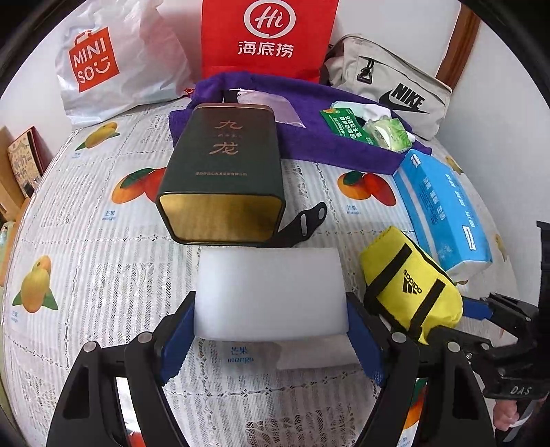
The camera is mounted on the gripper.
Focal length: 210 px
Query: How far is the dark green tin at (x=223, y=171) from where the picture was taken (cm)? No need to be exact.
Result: 12
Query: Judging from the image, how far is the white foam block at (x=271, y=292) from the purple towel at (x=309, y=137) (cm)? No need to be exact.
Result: 17
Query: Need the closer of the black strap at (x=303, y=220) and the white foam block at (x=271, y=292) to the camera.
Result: white foam block
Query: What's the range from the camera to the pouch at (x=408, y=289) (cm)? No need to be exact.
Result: 14
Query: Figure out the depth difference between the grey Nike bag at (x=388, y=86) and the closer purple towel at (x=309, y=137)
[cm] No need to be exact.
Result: 9
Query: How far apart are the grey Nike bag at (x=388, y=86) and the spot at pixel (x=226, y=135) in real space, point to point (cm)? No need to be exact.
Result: 40
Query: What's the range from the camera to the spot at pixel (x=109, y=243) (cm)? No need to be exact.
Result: 15
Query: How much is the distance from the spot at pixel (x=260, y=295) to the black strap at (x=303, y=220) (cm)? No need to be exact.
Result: 9
